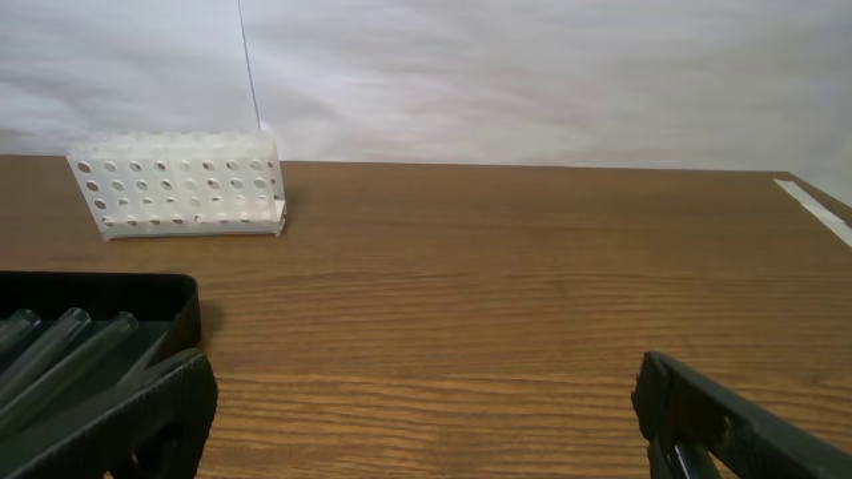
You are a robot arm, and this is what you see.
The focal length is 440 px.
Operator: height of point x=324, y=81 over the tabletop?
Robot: Its height is 11.0 centimetres.
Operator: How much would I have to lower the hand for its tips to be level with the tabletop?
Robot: I'd estimate 17.0 centimetres.
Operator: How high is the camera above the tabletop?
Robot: It's 24.8 centimetres up.
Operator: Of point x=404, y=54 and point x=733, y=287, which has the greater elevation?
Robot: It's point x=404, y=54.
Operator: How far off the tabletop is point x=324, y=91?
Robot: Its height is 9.7 centimetres.
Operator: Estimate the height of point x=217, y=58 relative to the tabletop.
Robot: It's 13.5 centimetres up.
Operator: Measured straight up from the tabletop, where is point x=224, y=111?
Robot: Its height is 6.8 centimetres.
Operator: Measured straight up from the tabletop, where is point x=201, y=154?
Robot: It's 8.7 centimetres up.
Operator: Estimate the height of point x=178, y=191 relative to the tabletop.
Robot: It's 5.0 centimetres up.
